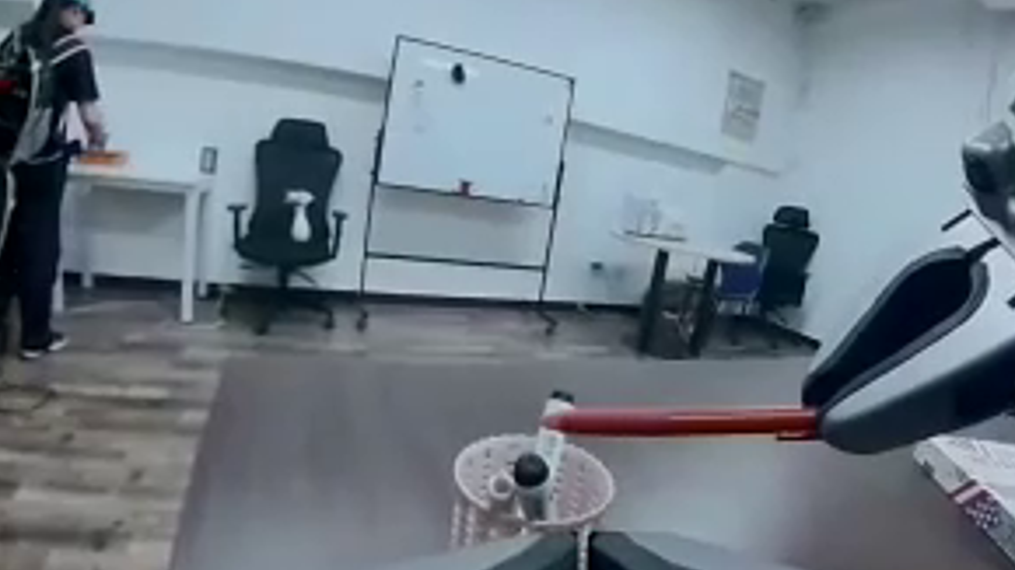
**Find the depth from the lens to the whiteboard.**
Somewhere near 3.19 metres.

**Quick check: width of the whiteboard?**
My estimate is 1.14 metres.

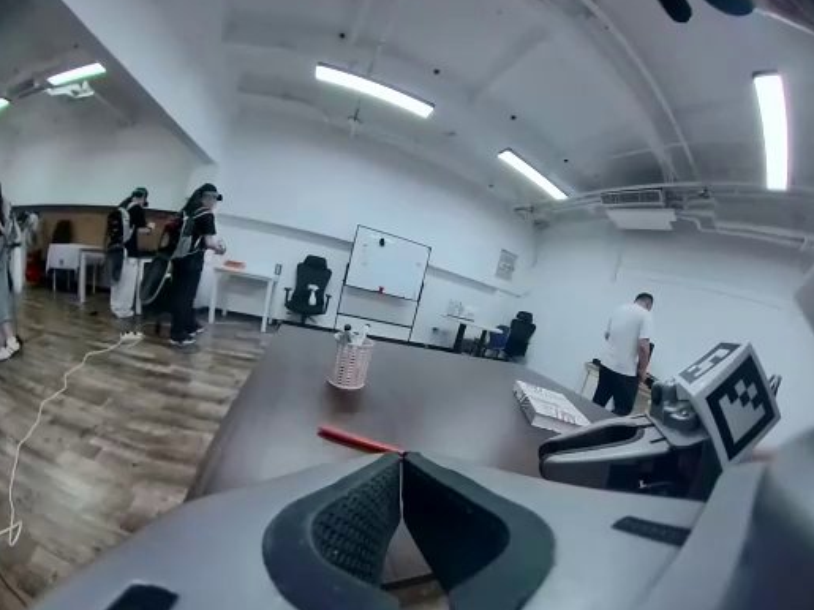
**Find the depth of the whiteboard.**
Somewhere near 3.48 metres.

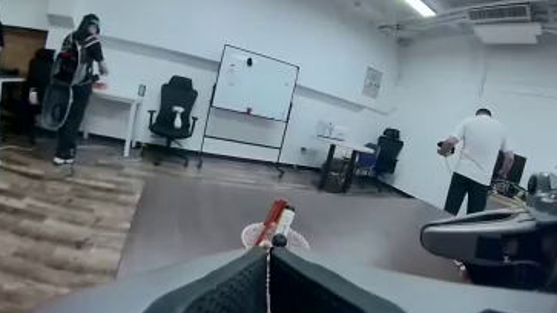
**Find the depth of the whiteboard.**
Somewhere near 3.32 metres.

